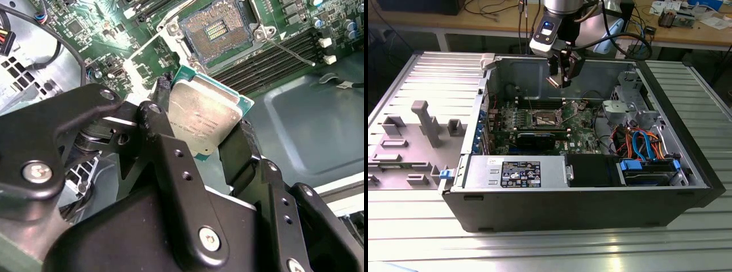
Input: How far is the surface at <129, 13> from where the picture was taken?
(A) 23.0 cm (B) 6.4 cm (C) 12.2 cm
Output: (A)
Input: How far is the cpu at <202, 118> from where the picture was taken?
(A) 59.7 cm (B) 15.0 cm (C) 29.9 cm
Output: (B)
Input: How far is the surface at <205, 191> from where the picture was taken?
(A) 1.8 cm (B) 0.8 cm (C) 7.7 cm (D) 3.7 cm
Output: (C)
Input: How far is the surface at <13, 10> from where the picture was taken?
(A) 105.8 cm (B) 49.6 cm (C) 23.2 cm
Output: (C)
